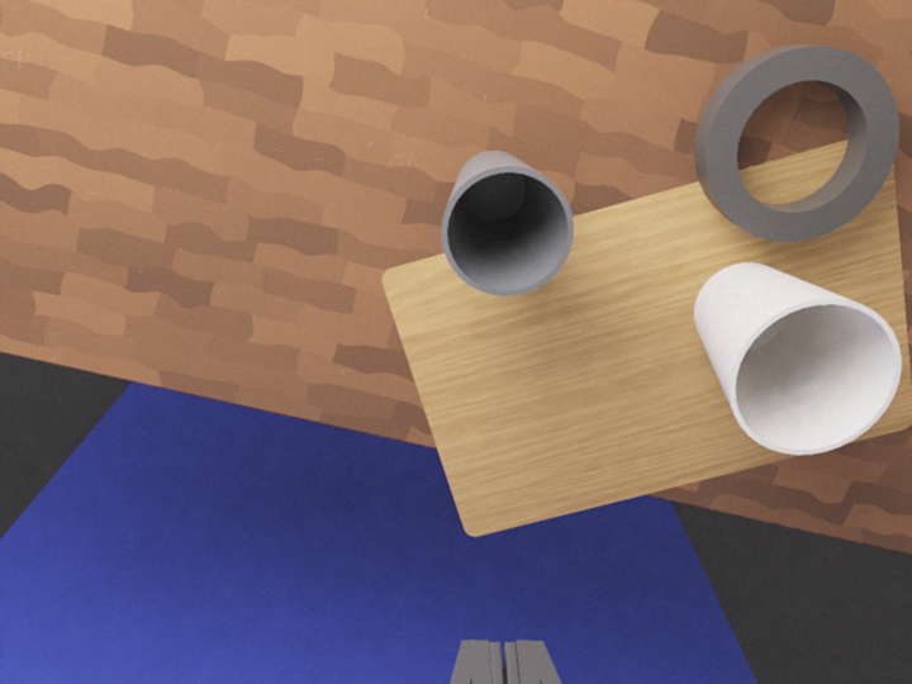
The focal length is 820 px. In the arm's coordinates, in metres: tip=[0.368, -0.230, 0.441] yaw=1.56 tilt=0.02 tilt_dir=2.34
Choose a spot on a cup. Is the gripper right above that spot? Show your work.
Cup: pixel (506, 226)
Where the gripper would land: (456, 203)
Gap right in the picture: about 0.031 m
Gap up in the picture: about -0.020 m
Picture right, in the arm's axes = (cos(yaw), sin(yaw)) = (cos(1.56), sin(1.56)) = (0.011, 1.000)
Picture up, in the arm's axes = (-sin(yaw), cos(yaw)) = (-1.000, 0.011)
Move = gap right * picture right + gap up * picture up = 0.031 * (0.011, 1.000) + (-0.020) * (-1.000, 0.011) = (0.020, 0.031) m
Goal = tip + move = (0.368, -0.230) + (0.020, 0.031) = (0.388, -0.199) m
Length of the move = sqrt(0.020^2 + 0.031^2) = 0.037 m
Lined up (within 0.02 m)? 0.037 >= 0.02, so no
